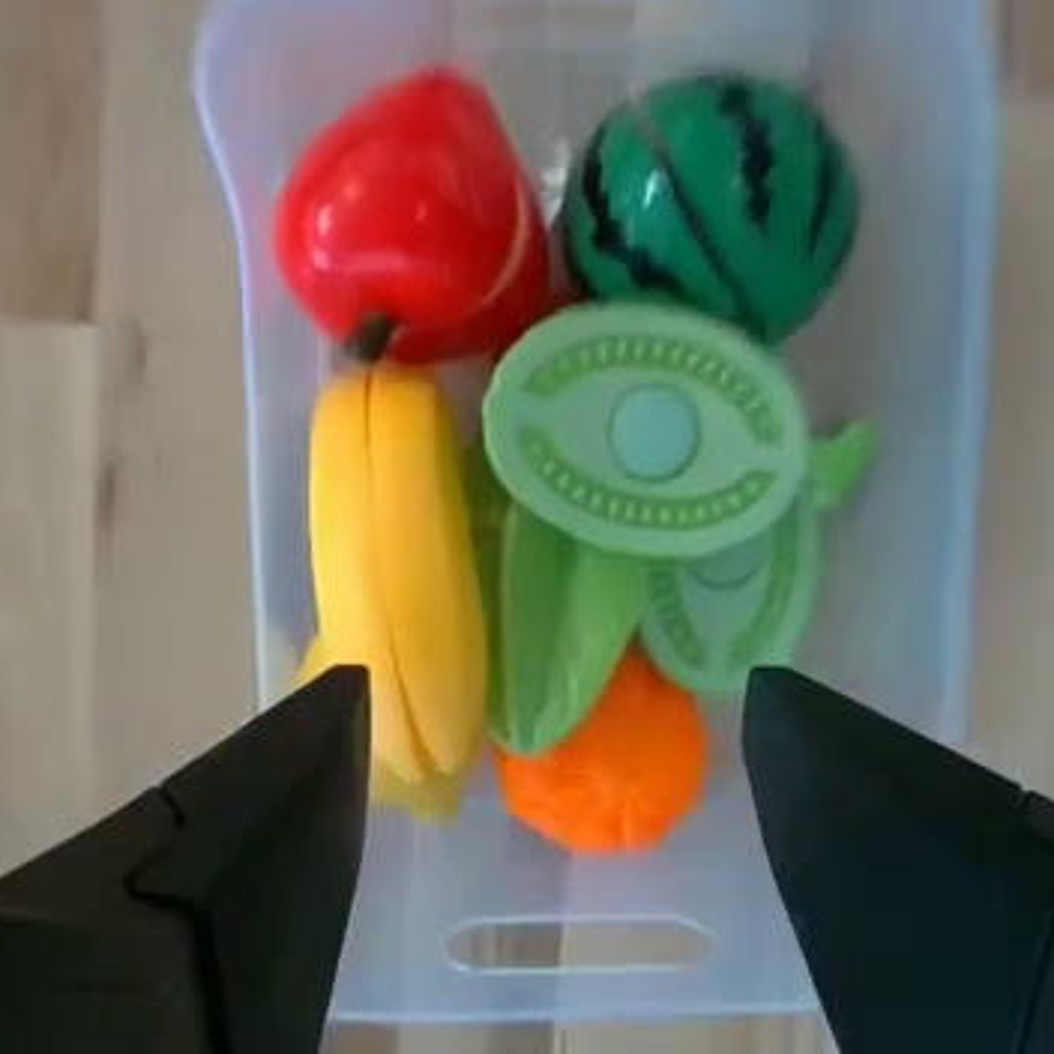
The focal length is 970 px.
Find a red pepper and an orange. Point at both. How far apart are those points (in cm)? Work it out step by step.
Red pepper: at (408, 211), depth ≈ 19.7 cm
Orange: at (603, 777), depth ≈ 22.6 cm
Offset in the image plane ≈ 12.9 cm
Depth offset = 22.6 - 19.7 = 2.9 cm
Total distance = √(offset in the image plane² + depth offset²) = √(12.9² + 2.9²) = 13.2 cm
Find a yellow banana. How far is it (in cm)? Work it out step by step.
Position in the image: (396, 570)
Opposite edges: (369, 370), (427, 813)
Apparent span = √((427 - 369)² + (813 - 370)²) = 447 px
Real span ≈ 9.5 cm
Depth = focal length · real span / apparent span = 970 · 9.5 / 447 = 20.6 cm
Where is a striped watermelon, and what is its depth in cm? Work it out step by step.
Position in the image: (714, 193)
Opposite edges: (577, 163), (856, 233)
Apparent span = √((856 - 577)² + (233 - 163)²) = 288 px
Real span ≈ 6.0 cm
Depth = focal length · real span / apparent span = 970 · 6.0 / 288 = 20.2 cm
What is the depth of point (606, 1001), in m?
0.28
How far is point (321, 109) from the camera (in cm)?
24.5
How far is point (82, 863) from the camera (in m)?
0.06
